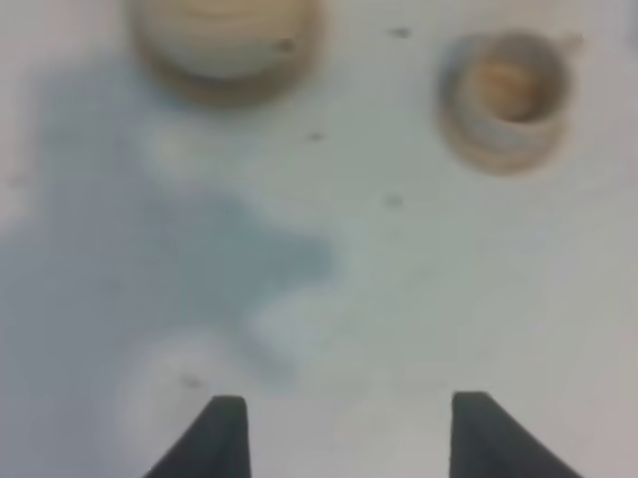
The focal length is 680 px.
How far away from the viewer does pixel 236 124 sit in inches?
15.39

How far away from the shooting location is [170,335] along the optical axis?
14.34 inches

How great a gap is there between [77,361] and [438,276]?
0.20 m

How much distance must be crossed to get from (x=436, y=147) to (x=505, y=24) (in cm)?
9.0

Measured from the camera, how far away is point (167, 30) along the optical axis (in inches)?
15.06

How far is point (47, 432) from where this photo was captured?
0.35m

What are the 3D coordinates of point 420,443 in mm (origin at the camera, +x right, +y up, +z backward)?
(53, -107, -358)

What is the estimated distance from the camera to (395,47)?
0.40 metres

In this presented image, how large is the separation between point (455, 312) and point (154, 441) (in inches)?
6.75

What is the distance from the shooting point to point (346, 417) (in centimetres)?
35.9

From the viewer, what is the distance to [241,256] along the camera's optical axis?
37.5 centimetres

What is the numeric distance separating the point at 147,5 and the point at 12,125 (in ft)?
0.33

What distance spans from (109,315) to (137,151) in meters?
0.09

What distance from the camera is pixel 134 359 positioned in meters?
0.36

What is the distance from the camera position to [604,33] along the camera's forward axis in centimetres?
40.9

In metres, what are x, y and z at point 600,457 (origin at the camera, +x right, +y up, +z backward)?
(0.147, -0.114, -0.361)

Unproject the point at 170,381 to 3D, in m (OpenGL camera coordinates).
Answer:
(-0.077, -0.074, -0.360)

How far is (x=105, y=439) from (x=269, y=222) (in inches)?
5.51
